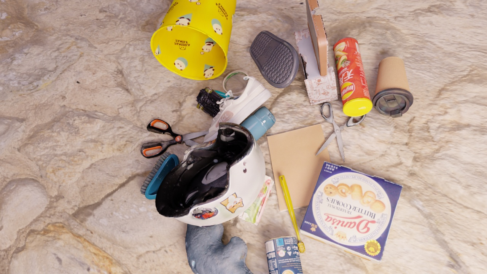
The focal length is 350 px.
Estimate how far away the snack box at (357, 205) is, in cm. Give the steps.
Opposite edges: (311, 196), (391, 225)
Real span parallel to the image plane ≈ 19.3 cm
Span in pixels = √((391 - 311)² + (225 - 196)²) = 85 px
Depth = focal length · real span / span in pixels = 350 · 19.3 / 85 = 79.5 cm
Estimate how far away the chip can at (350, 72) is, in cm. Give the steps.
Opposite edges: (346, 37), (359, 116)
Real span parallel to the image plane ≈ 21.0 cm
Span in pixels = √((359 - 346)² + (116 - 37)²) = 80 px
Depth = focal length · real span / span in pixels = 350 · 21.0 / 80 = 91.9 cm
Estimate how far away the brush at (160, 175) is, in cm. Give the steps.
Opposite edges: (174, 154), (145, 197)
Real span parallel to the image plane ≈ 14.5 cm
Span in pixels = √((174 - 145)² + (197 - 154)²) = 52 px
Depth = focal length · real span / span in pixels = 350 · 14.5 / 52 = 97.6 cm
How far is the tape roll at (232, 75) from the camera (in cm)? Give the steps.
Opposite edges: (241, 70), (233, 94)
Real span parallel to the image plane ≈ 7.8 cm
Span in pixels = √((241 - 233)² + (94 - 70)²) = 25 px
Depth = focal length · real span / span in pixels = 350 · 7.8 / 25 = 109.2 cm
